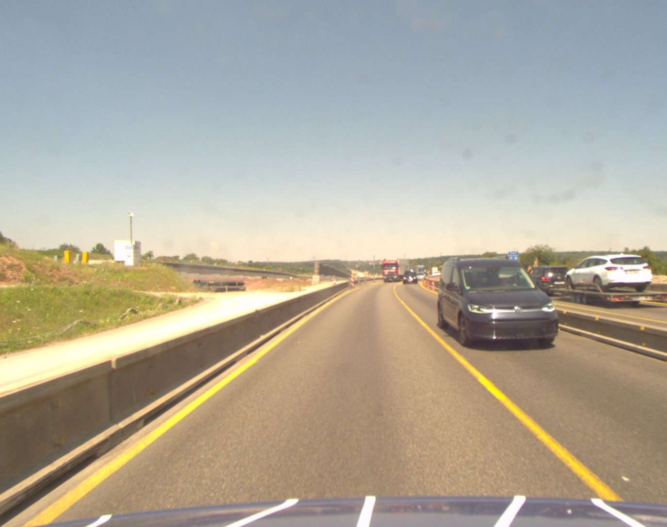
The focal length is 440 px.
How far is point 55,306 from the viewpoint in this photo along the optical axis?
20.7 meters

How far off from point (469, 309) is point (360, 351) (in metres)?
2.55

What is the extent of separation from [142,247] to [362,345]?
213ft

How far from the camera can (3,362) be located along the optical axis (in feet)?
35.7

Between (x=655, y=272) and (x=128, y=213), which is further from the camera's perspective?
(x=128, y=213)

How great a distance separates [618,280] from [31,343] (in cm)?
1872

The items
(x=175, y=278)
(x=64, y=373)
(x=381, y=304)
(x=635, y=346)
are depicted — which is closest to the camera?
(x=635, y=346)

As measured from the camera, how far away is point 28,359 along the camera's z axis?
10458mm

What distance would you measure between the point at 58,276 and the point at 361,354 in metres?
30.5

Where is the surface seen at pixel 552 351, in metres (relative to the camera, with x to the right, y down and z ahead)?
(4.36, 1.73, 8.29)

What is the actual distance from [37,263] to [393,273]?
168 feet

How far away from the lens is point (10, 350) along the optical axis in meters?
11.8

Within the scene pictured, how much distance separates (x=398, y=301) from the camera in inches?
962

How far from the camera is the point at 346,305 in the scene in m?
22.4

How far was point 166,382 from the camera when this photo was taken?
18.1ft

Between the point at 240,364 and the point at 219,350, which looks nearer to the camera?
the point at 219,350

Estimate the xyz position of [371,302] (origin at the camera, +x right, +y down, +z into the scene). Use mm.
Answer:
(2115, 2106, 23174)

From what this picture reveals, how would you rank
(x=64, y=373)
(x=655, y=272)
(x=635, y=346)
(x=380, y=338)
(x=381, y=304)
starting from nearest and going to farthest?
(x=635, y=346), (x=64, y=373), (x=380, y=338), (x=655, y=272), (x=381, y=304)

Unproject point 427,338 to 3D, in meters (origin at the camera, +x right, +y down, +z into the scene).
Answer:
(2.36, 1.84, 10.55)

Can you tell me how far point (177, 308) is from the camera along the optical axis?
25.7 m

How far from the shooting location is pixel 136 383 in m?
4.93

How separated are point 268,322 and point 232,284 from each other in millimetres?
49790

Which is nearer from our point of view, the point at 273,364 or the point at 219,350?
the point at 219,350
